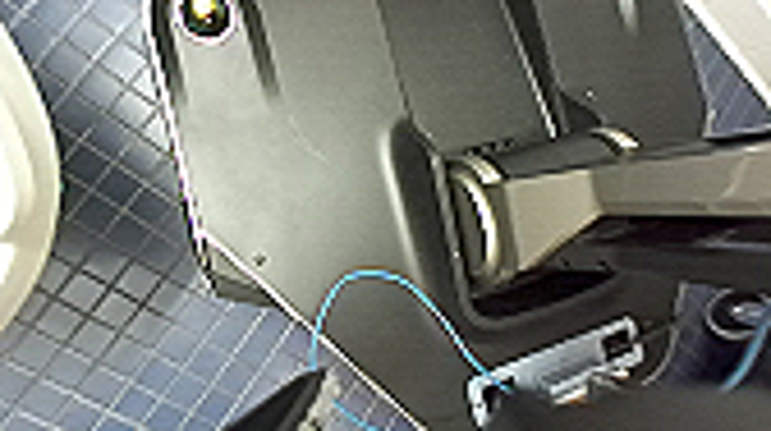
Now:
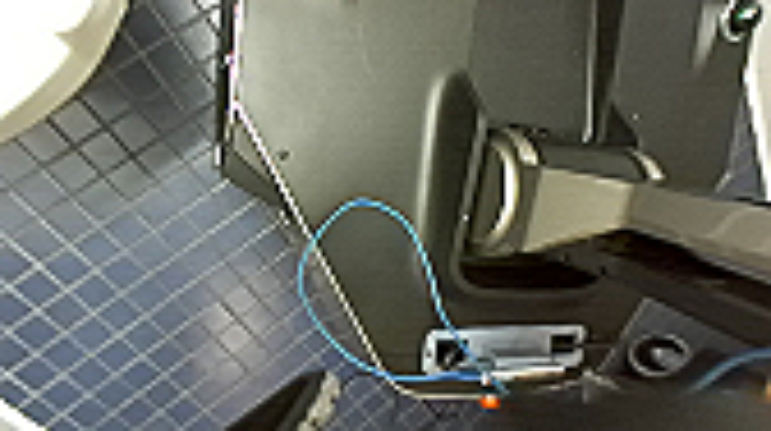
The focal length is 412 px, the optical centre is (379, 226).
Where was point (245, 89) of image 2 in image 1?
[205, 213]
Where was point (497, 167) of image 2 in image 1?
[465, 196]
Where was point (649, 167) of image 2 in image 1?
[619, 140]
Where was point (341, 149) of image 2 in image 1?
[313, 233]
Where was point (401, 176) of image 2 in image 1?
[381, 237]
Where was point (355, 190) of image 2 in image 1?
[340, 267]
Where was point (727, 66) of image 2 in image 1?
[659, 16]
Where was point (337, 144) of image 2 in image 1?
[308, 230]
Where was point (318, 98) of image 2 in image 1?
[275, 195]
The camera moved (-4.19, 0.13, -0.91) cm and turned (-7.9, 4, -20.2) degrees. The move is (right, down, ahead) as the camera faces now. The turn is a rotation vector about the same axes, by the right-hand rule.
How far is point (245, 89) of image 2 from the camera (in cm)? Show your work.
Match in image 1: (205, 213)
Lens distortion: small
Without the rotation = (205, 213) rotated by (7.9, -4, 20.2) degrees = (192, 87)
Shift in x = 192 - 245 = -53 px
Pixels from centre = 192 - 379 = -187 px
Depth = (focal length * move right - pixels from centre * move ahead) / shift = (412 * (-4.19) - (-187) * (-0.91)) / (-53) = (-1726.28 - 170.17) / (-53) = -1896.45 / (-53) = 35.8 cm
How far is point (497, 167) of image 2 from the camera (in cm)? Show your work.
Match in image 1: (465, 196)
Lens distortion: small
Without the rotation = (465, 196) rotated by (7.9, -4, 20.2) degrees = (452, 167)
Shift in x = 452 - 497 = -45 px
Pixels from centre = 452 - 379 = 73 px
Depth = (focal length * move right - pixels from centre * move ahead) / shift = (412 * (-4.19) - 73 * (-0.91)) / (-45) = (-1726.28 - (-66.43)) / (-45) = -1659.85 / (-45) = 36.9 cm
